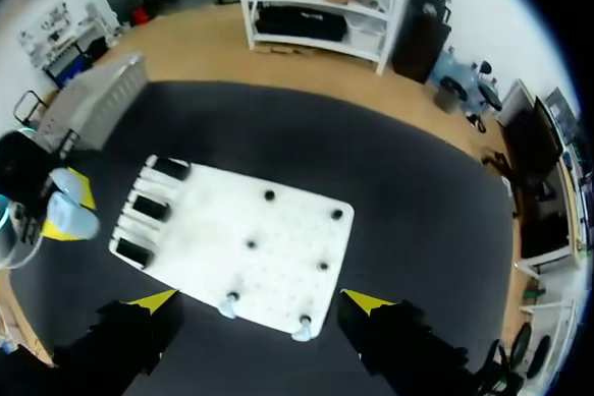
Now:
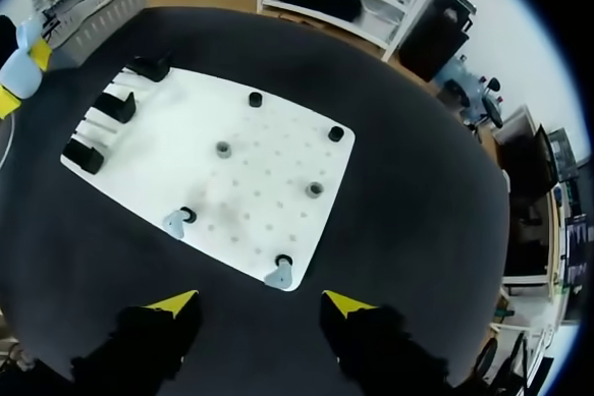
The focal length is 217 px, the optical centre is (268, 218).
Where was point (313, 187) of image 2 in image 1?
[322, 264]
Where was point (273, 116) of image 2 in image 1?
[286, 208]
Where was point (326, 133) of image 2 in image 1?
[329, 215]
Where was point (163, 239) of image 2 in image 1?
[217, 313]
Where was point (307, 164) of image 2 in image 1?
[316, 245]
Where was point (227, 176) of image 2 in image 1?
[258, 265]
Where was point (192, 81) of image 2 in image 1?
[213, 181]
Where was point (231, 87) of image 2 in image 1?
[248, 183]
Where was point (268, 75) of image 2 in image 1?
[275, 159]
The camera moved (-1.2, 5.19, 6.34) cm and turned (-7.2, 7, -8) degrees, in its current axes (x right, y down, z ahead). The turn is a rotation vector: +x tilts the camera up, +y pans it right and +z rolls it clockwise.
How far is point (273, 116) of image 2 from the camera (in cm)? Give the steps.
Match in image 1: (286, 208)
Lens distortion: too large to triangulate
Estimated depth ≈ 18.5 cm
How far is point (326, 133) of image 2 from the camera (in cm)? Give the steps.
Match in image 1: (329, 215)
Lens distortion: too large to triangulate
Estimated depth ≈ 18.7 cm
